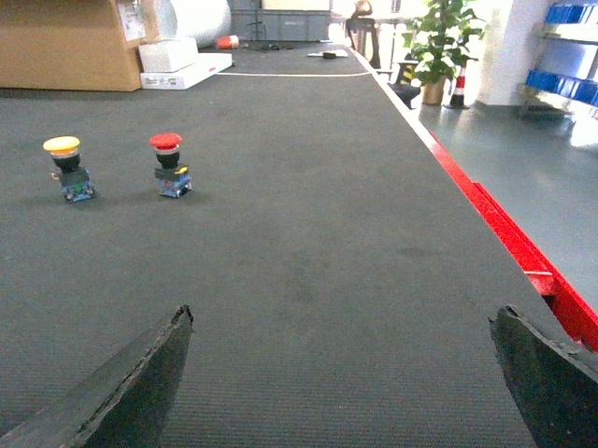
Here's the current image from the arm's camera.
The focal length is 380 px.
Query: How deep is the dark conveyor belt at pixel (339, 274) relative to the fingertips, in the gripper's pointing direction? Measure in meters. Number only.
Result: 0.226
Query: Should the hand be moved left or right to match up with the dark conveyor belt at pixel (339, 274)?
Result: right
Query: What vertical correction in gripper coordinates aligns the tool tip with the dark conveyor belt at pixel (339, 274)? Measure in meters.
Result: 0.153 down
